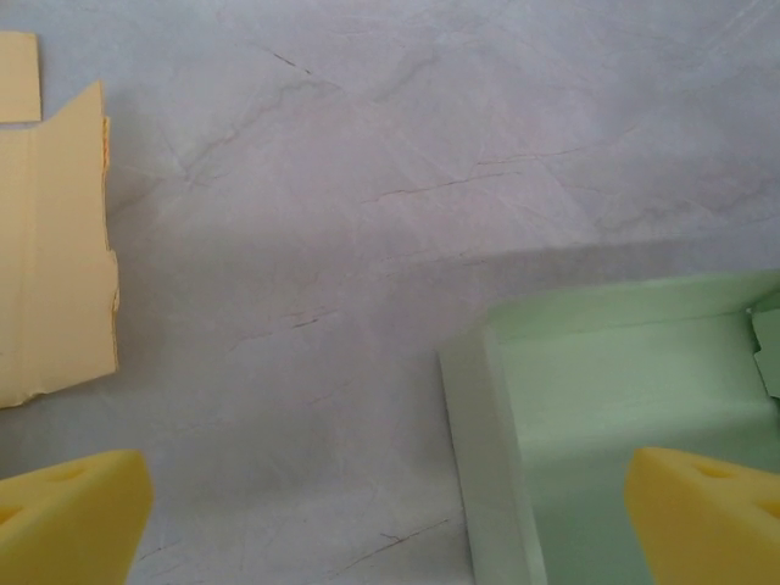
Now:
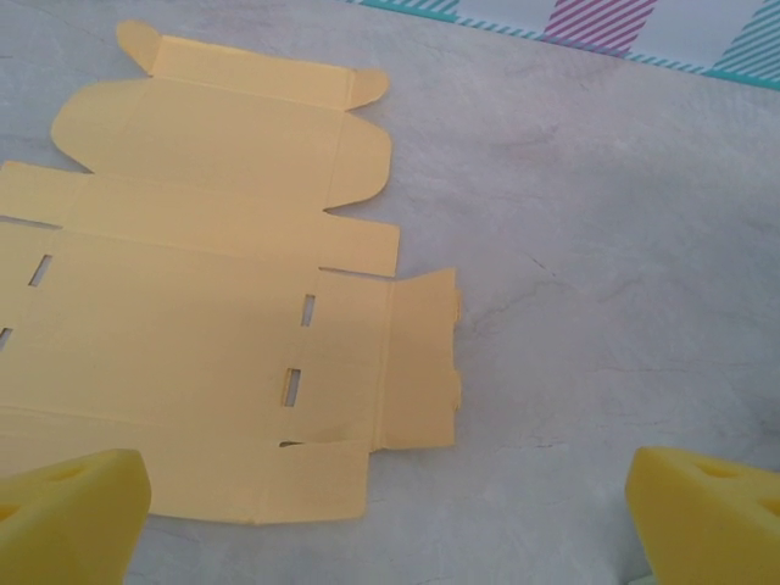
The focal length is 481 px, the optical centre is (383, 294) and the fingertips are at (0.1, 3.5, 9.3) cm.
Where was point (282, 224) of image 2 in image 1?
out of view
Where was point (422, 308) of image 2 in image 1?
[66, 161]
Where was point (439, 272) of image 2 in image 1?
[80, 96]
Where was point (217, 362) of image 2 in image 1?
out of view
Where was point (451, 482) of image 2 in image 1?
[166, 409]
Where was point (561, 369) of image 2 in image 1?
[325, 209]
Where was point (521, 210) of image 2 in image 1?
out of view
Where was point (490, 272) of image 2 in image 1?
[207, 85]
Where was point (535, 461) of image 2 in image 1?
[294, 347]
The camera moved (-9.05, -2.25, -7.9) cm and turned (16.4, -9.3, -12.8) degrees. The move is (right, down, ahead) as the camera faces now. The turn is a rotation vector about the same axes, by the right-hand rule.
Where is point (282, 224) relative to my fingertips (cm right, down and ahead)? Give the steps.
In image 1: out of view, so can't triangulate
Depth ≈ 29.3 cm
Right of the camera = (x - centre x) × depth / focal length = (282 - 383) × 29.3 / 481 = -6.2 cm
Down from the camera = (y - centre y) × depth / focal length = (224 - 294) × 29.3 / 481 = -4.3 cm
Offset = (right, down, depth) - fingertips = (-6.2, -4.3, 29.3) - (0.1, 3.5, 9.3) = (-6.3, -7.8, 20.0) cm
If I closed now, would that point be between the fingertips? no
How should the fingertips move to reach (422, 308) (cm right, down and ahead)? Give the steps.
In image 1: (66, 161)
Lens distortion: small
Without the rotation = (66, 161) rotated by (-16.4, 9.3, 12.8) degrees = (197, 256)
Shift in x = 197 - 422 = -225 px
Pixels from centre = 197 - 383 = -186 px
Depth = (focal length × move right - pixels from centre × move ahead) / shift = (481 × (-9.05) - (-186) × (-7.9)) / (-225) = (-4353.05 - 1469.4) / (-225) = -5822.45 / (-225) = 25.9 cm
Right of the camera = (x - centre x) × depth / focal length = (422 - 383) × 25.9 / 481 = 2.1 cm
Down from the camera = (y - centre y) × depth / focal length = (308 - 294) × 25.9 / 481 = 0.8 cm
Offset = (right, down, depth) - fingertips = (2.1, 0.8, 25.9) - (0.1, 3.5, 9.3) = (2.0, -2.7, 16.6) cm
If I closed now, would that point be between the fingertips? no
